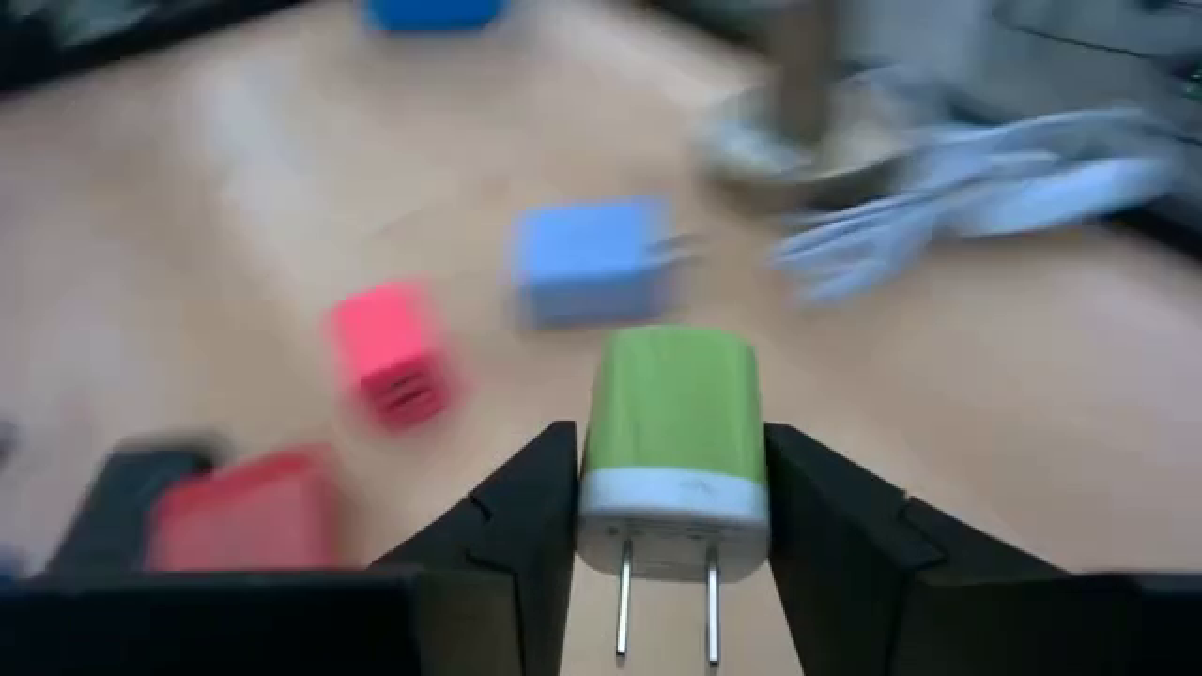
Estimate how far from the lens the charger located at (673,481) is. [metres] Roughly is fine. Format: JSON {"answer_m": 0.08}
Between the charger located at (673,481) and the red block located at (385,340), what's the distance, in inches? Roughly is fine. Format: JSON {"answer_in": 6}
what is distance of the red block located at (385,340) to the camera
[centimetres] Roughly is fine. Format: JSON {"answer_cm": 20}
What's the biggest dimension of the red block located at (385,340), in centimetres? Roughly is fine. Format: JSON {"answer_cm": 5}
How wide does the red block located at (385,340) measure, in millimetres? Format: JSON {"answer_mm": 31}
